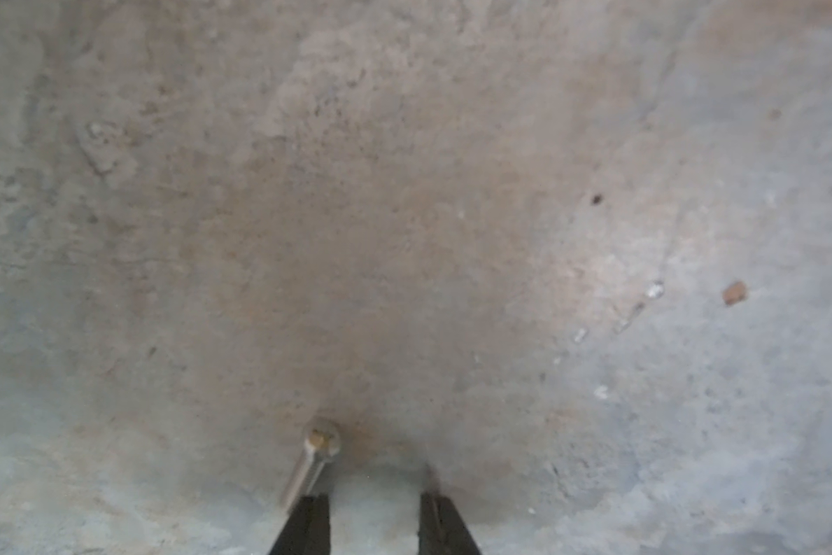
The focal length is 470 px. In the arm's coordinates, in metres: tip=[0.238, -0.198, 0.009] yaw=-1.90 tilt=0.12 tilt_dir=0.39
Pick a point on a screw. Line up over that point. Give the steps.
Screw: at (322, 434)
Spot straight below the gripper: (380, 506)
Gap right in the picture ≈ -0.011 m
Gap up in the picture ≈ 0.016 m
Picture right, in the arm's axes = (cos(yaw), sin(yaw)) = (cos(-1.90), sin(-1.90)) = (-0.323, -0.946)
Picture up, in the arm's axes = (-sin(yaw), cos(yaw)) = (0.946, -0.323)
Move = gap right * picture right + gap up * picture up = -0.011 * (-0.323, -0.946) + 0.016 * (0.946, -0.323) = (0.019, 0.005) m
Goal = tip + move = (0.238, -0.198) + (0.019, 0.005) = (0.257, -0.193) m
Distance to move = sqrt(0.019^2 + 0.005^2) = 0.01965 m
Lined up to begin with (within 0.02 m)? 0.01965 < 0.02, so yes
